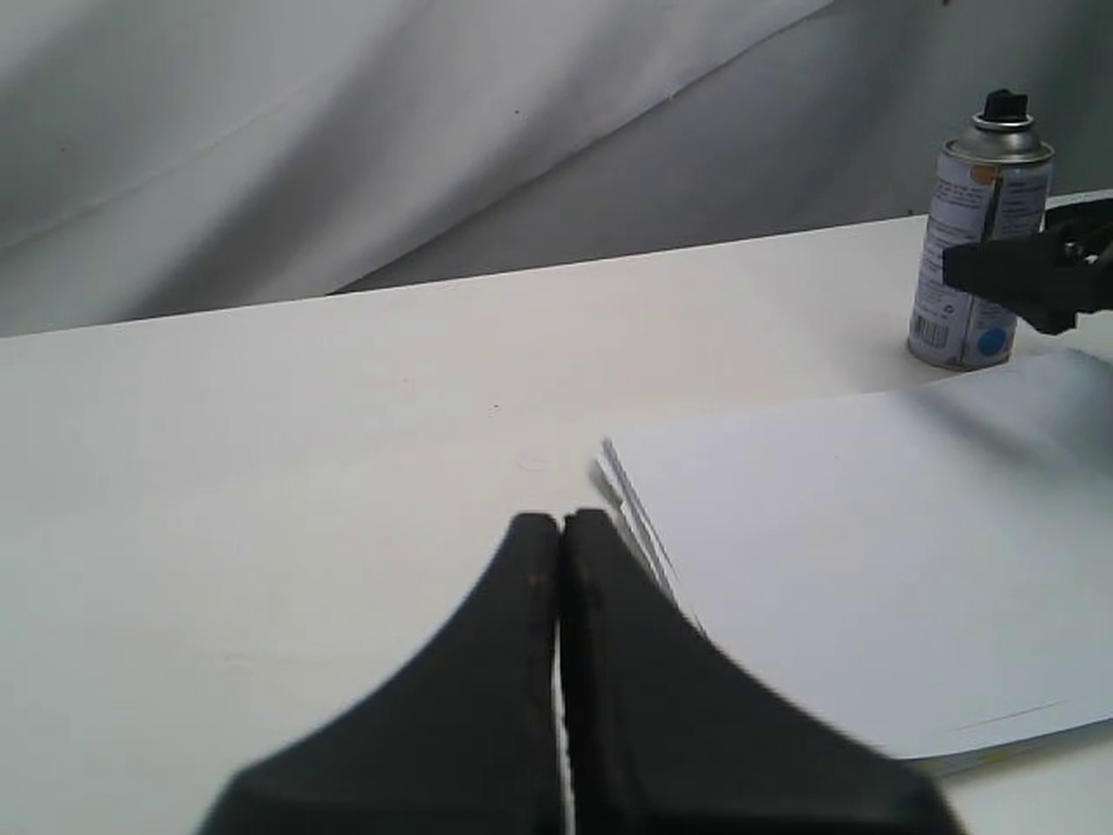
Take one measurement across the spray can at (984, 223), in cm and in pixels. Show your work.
Actual size: about 16.3 cm
Opposite edges: (960, 368), (1008, 90)
Apparent size = sqrt((1008 - 960)^2 + (368 - 90)^2) = 282 px
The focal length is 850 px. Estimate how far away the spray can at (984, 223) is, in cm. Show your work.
Depth = focal length * actual size / apparent size = 850 * 16.3 / 282 = 49.1 cm
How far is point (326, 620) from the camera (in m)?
0.383
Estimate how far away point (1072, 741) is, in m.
0.307
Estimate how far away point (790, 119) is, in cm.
113.4
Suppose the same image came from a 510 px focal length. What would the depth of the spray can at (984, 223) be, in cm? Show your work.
Depth = focal length * actual size / apparent size = 510 * 16.3 / 282 = 29.5 cm
